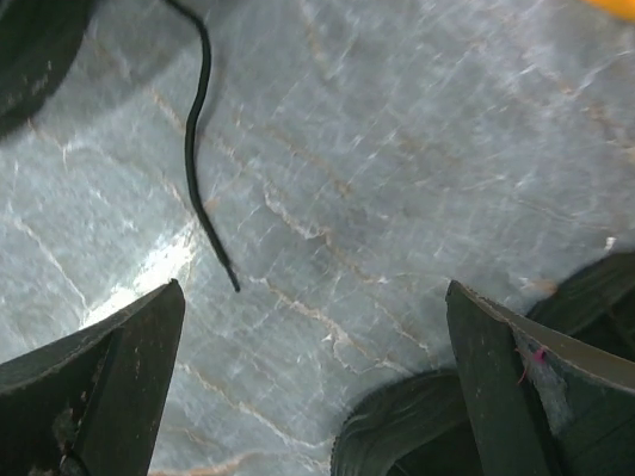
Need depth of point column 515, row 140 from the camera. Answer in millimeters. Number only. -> 263
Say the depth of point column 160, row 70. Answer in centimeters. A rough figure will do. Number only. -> 22
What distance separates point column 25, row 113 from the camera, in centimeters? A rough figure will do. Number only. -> 21
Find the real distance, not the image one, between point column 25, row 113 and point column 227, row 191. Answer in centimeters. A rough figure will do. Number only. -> 10
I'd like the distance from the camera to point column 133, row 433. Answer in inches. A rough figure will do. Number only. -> 4
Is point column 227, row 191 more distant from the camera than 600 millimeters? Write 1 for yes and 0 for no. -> 0
